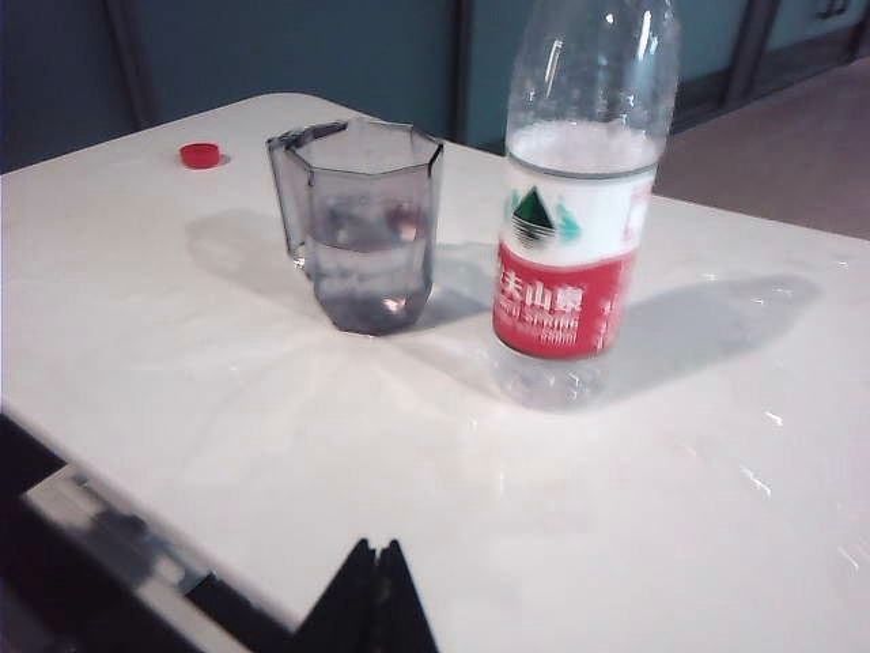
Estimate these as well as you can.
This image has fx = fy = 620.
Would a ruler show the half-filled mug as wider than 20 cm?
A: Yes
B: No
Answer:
B
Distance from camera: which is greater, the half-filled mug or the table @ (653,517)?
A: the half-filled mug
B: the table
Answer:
A
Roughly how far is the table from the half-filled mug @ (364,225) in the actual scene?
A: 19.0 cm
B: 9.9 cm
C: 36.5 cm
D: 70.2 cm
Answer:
A
